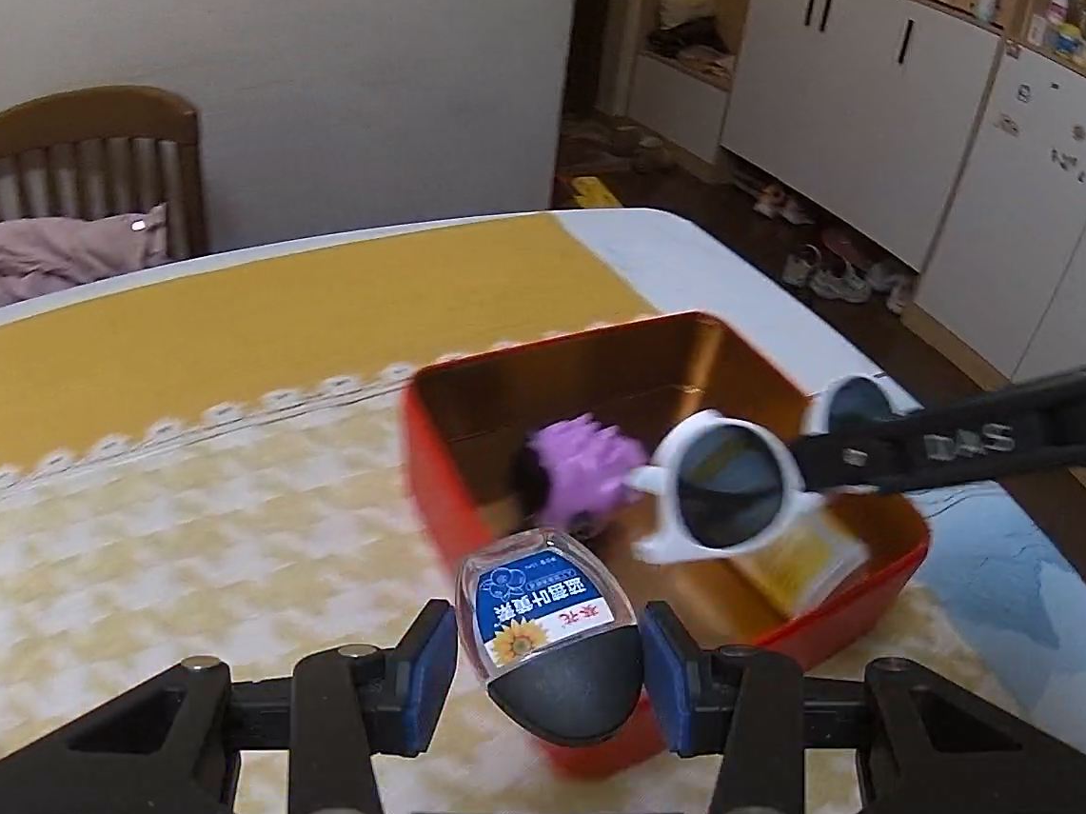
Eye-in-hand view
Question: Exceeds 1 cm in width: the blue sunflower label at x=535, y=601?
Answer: Yes.

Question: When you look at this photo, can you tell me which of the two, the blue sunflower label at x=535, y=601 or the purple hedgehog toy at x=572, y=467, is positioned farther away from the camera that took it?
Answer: The purple hedgehog toy.

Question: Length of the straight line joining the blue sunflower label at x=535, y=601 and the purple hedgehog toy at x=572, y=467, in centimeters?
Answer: Around 16 cm.

